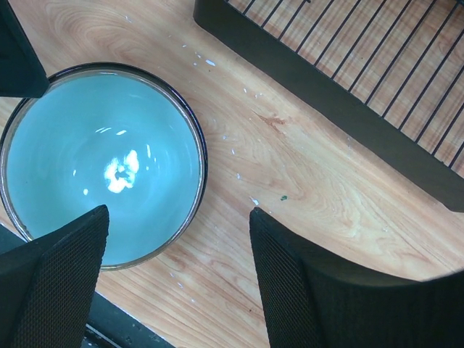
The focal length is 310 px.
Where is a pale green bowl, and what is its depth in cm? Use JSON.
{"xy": [102, 145], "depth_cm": 22.9}
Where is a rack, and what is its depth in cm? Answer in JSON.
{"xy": [391, 63], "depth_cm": 28.1}
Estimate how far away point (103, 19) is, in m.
0.262
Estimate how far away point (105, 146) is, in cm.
22.9
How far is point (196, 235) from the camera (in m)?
0.262
